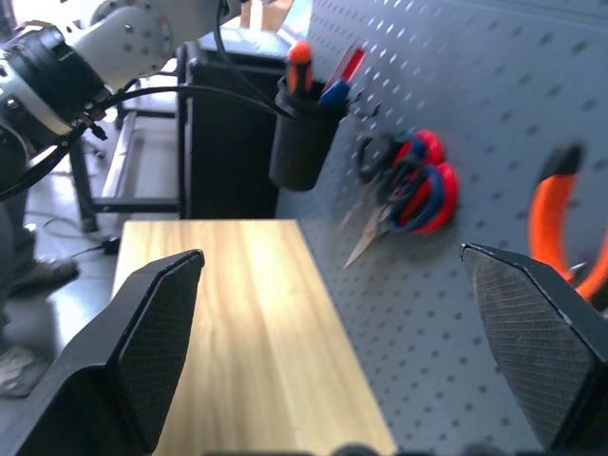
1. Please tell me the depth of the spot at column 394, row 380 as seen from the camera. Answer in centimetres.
The spot at column 394, row 380 sits about 37 cm away.
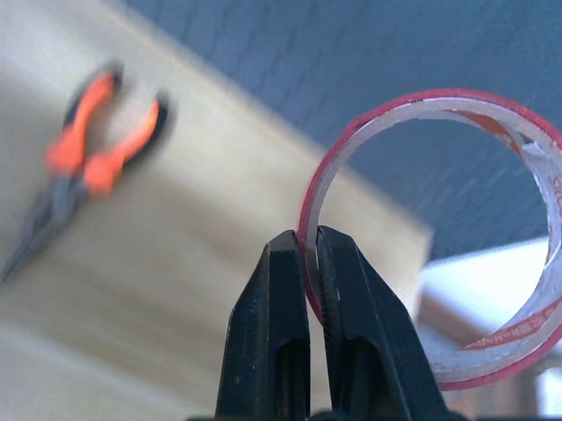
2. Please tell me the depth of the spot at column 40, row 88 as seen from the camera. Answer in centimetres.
The spot at column 40, row 88 sits about 23 cm away.
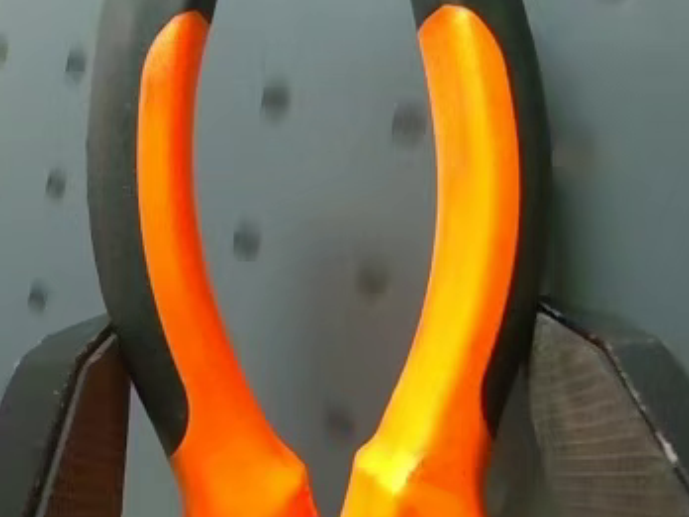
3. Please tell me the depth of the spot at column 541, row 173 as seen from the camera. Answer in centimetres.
The spot at column 541, row 173 sits about 9 cm away.
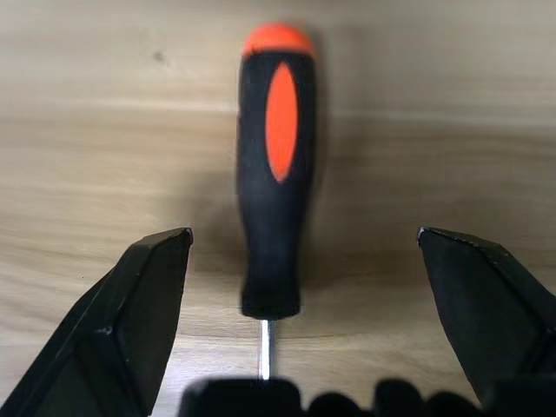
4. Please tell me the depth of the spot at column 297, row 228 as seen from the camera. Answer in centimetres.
The spot at column 297, row 228 sits about 11 cm away.
